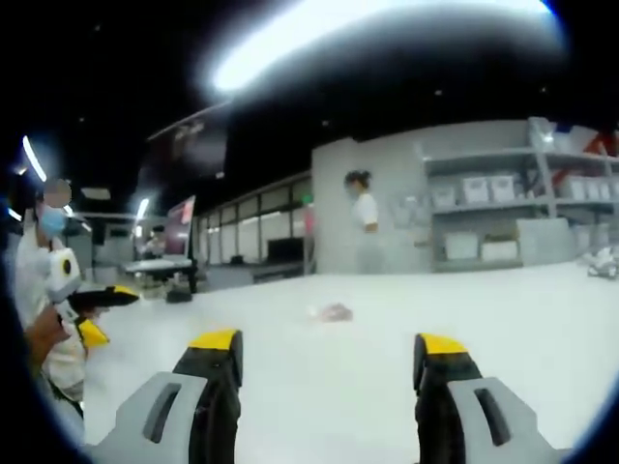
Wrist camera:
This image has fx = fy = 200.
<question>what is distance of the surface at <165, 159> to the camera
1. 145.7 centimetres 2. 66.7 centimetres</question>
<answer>2. 66.7 centimetres</answer>
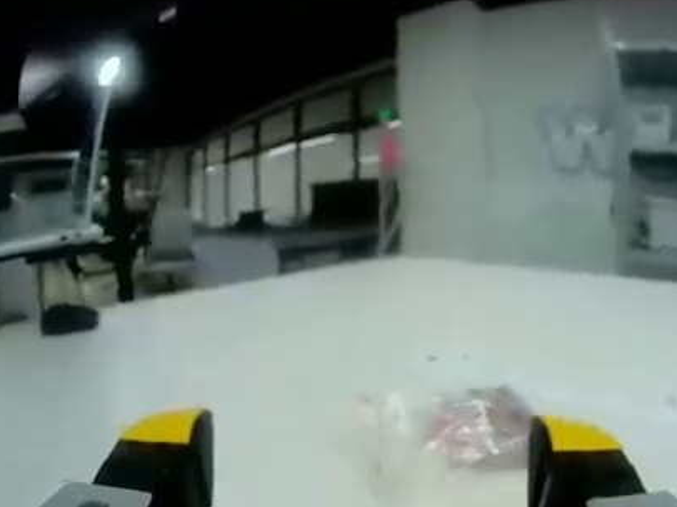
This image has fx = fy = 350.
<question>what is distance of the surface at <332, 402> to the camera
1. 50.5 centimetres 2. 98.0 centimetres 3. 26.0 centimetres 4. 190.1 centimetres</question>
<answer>3. 26.0 centimetres</answer>
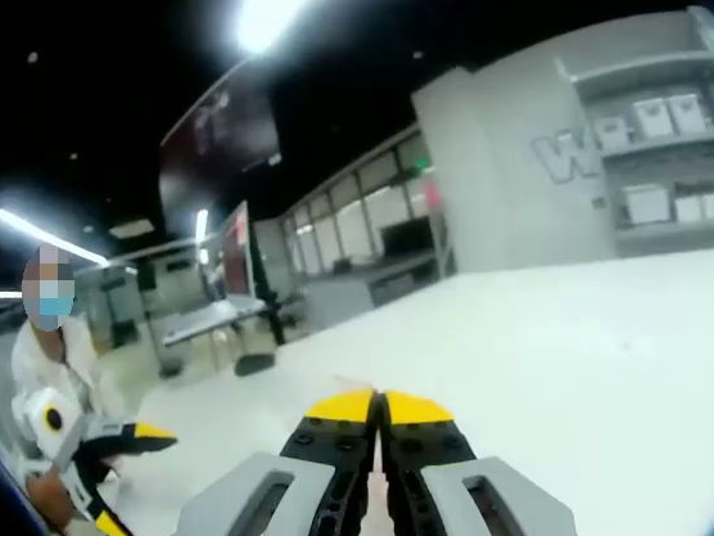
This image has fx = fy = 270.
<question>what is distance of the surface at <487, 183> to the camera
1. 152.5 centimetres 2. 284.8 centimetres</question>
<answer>2. 284.8 centimetres</answer>
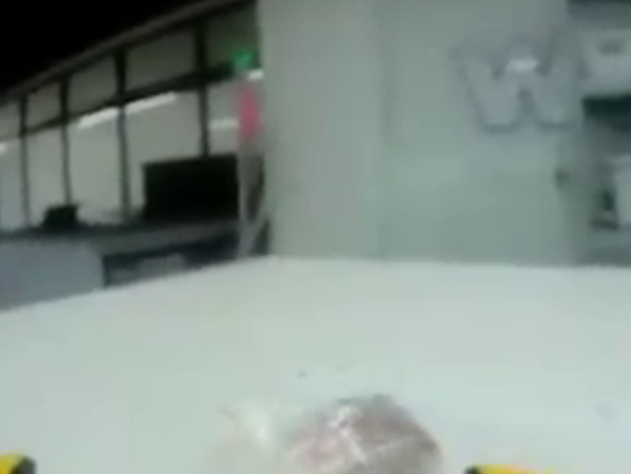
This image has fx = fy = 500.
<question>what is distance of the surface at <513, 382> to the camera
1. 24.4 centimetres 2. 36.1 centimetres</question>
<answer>2. 36.1 centimetres</answer>
